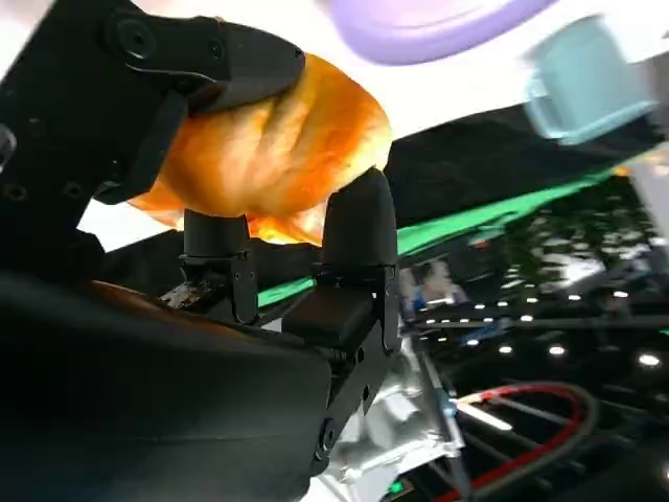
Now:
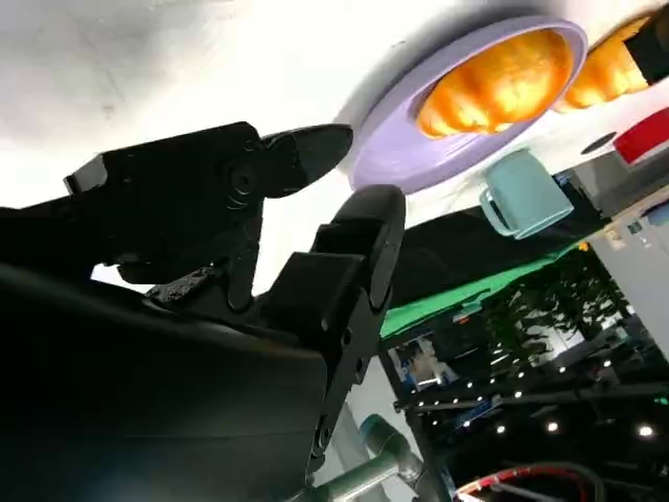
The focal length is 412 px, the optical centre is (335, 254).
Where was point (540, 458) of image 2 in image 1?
[540, 378]
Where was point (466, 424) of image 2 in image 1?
[472, 342]
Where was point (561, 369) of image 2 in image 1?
[573, 297]
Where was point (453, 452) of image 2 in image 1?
[457, 367]
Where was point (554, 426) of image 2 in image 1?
[559, 349]
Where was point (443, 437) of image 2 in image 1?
[448, 353]
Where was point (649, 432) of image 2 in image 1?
[651, 360]
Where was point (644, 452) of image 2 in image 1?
[643, 378]
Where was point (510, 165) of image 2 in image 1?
[574, 40]
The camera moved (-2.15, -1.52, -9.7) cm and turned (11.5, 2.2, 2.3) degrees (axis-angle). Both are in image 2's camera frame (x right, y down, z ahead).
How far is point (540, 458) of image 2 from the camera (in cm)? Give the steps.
Match in image 1: (540, 378)
Lens distortion: small
With the camera's turn undone = (540, 378) rotated by (-11.5, -2.2, -2.3) degrees = (543, 463)
Disparity in y = 463 - 458 = 5 px, too small to triangulate
Estimated depth ~ 430.4 cm
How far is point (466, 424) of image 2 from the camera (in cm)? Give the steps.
Match in image 1: (472, 342)
Lens distortion: small
With the camera's turn undone = (472, 342) rotated by (-11.5, -2.2, -2.3) degrees = (468, 426)
Disparity in x = 468 - 466 = 2 px, too small to triangulate
Estimated depth ~ 482.6 cm
